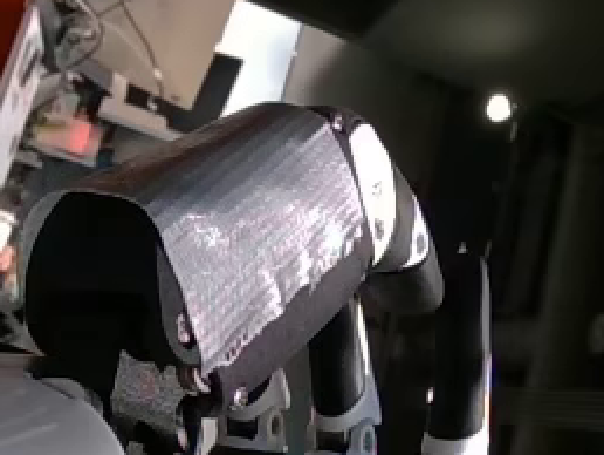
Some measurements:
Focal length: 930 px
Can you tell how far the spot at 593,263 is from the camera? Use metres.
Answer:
roughly 4.30 m
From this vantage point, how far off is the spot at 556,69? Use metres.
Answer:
roughly 4.70 m
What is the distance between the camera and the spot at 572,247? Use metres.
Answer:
roughly 4.50 m
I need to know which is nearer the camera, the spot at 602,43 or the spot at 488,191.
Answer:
the spot at 602,43
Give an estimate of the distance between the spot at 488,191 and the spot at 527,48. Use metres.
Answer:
roughly 0.98 m
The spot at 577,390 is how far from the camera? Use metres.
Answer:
roughly 4.11 m
